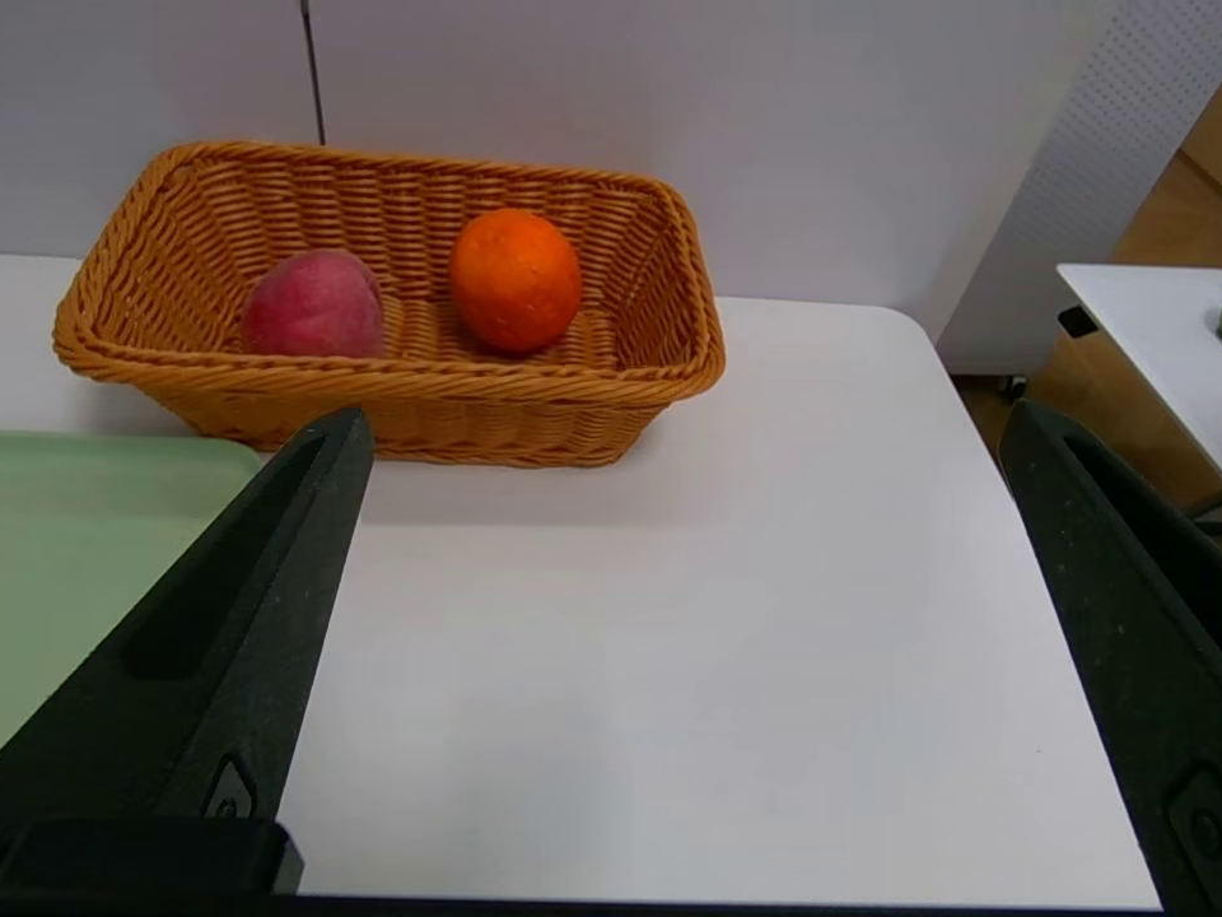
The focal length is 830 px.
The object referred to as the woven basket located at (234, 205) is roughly twenty-nine centimetres long.
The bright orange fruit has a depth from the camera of forty-three centimetres.
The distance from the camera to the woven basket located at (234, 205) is forty-seven centimetres.
